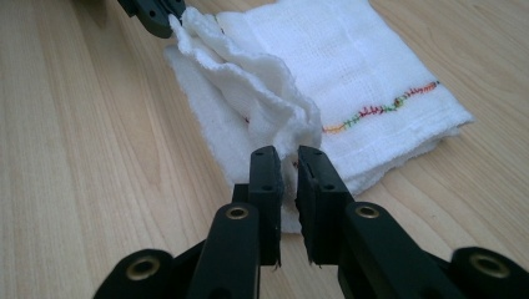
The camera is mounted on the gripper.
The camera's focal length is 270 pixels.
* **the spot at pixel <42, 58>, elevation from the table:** 0.0 inches.
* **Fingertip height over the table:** 1.3 inches.
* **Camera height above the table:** 5.2 inches.
